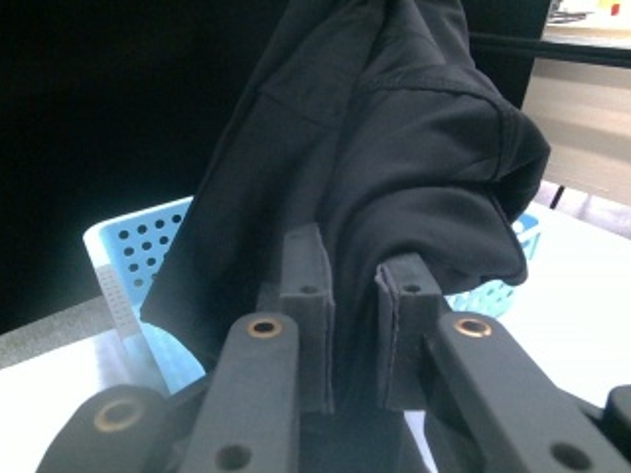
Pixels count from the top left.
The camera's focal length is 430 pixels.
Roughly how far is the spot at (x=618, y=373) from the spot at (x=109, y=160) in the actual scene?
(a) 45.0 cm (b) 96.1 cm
b
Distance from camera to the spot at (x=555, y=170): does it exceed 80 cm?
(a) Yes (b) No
a
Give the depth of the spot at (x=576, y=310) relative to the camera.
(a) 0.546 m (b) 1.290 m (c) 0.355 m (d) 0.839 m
c
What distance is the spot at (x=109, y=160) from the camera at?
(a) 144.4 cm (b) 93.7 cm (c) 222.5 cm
b
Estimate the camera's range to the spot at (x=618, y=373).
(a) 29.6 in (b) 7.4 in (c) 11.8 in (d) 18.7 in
c
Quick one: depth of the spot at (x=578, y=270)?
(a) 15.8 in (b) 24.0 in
a
